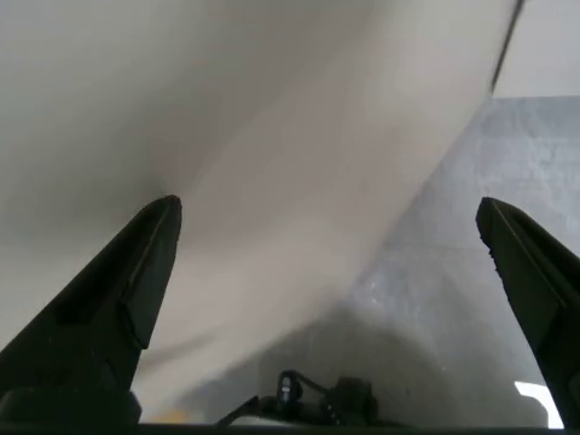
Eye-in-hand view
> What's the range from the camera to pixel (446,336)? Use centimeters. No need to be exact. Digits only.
67
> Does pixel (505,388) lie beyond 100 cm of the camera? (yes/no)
No
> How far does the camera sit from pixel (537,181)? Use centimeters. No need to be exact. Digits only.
62
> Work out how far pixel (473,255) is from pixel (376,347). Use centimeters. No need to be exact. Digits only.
24
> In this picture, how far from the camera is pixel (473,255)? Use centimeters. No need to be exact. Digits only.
66
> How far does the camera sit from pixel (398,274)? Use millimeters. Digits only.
707
